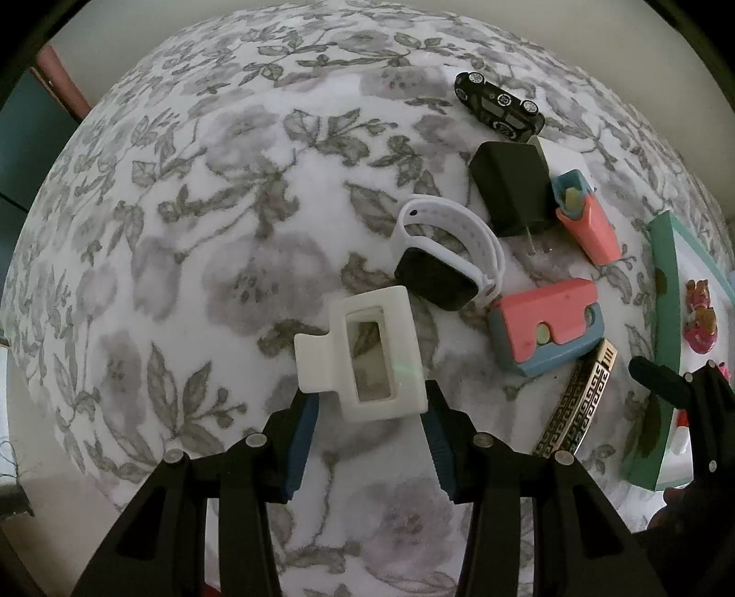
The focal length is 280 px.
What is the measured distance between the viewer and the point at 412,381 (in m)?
0.102

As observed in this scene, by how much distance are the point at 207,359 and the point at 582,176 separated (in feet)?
0.759

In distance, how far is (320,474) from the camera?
0.407ft

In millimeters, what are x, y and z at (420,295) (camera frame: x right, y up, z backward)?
(27, 10, -137)

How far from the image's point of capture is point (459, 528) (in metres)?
0.117

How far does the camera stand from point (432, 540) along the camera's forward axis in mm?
116

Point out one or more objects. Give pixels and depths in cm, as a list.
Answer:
- black toy car (501, 106): 13.9 cm
- white charger (561, 156): 12.9 cm
- black charger plug (510, 188): 12.2 cm
- floral cloth (207, 257): 14.5 cm
- white strap (491, 246): 12.8 cm

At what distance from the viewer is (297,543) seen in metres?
0.115

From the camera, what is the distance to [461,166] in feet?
0.508

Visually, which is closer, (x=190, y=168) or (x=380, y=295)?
(x=380, y=295)

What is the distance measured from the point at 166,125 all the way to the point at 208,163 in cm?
10.9

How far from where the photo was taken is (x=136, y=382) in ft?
0.432

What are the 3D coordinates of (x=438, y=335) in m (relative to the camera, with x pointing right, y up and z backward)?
(0.036, -0.010, -0.136)

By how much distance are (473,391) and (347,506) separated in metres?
0.088

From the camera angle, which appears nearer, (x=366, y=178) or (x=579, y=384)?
(x=579, y=384)

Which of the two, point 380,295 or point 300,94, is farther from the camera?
point 300,94

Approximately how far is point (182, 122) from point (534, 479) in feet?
1.091

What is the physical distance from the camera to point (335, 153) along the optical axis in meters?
0.156
